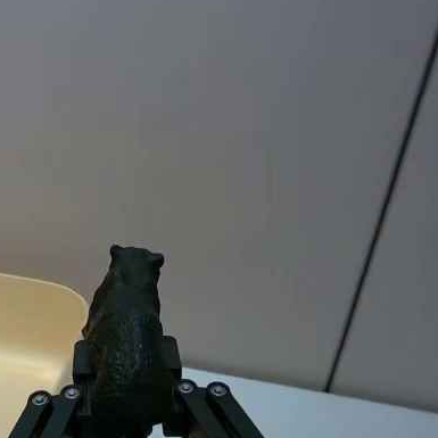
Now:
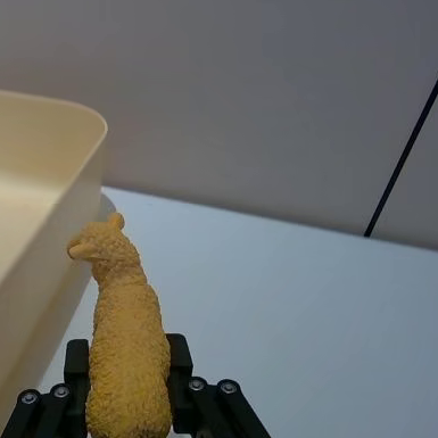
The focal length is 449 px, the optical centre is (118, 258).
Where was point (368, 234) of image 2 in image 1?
[327, 390]
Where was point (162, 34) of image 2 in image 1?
[135, 227]
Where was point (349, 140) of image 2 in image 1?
[300, 311]
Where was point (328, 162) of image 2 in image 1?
[284, 328]
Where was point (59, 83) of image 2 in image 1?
[46, 262]
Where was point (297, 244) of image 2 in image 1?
[264, 404]
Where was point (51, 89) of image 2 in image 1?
[38, 266]
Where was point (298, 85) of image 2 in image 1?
[252, 268]
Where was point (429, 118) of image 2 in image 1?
[363, 295]
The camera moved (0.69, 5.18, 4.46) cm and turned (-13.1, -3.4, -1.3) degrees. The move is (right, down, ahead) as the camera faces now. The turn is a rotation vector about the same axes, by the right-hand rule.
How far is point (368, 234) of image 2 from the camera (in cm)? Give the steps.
Same point in image 1: (327, 390)
Lens distortion: small
Without the rotation = (327, 390) rotated by (13.1, 3.4, 1.3) degrees = (349, 291)
Shift in y = 291 − 234 = 57 px
Pixels from centre = 291 − 258 = 33 px
Depth = (focal length × move down − pixels from centre × move ahead) / shift = (449 × 5.18 − 33 × 4.46) / 57 = (2325.82 − 147.18) / 57 = 2178.64 / 57 = 38.2 cm
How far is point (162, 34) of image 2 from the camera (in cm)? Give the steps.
Same point in image 1: (135, 227)
Lens distortion: small
Without the rotation = (135, 227) rotated by (13.1, 3.4, 1.3) degrees = (165, 121)
Shift in y = 121 − 34 = 87 px
Pixels from centre = 121 − 258 = -137 px
Depth = (focal length × move down − pixels from centre × move ahead) / shift = (449 × 5.18 − (-137) × 4.46) / 87 = (2325.82 − (-611.02)) / 87 = 2936.84 / 87 = 33.8 cm
